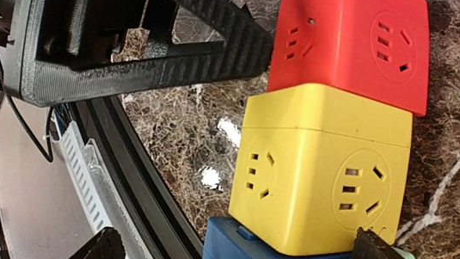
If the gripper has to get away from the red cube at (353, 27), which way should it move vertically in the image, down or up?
down
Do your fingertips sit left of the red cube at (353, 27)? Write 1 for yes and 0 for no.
1
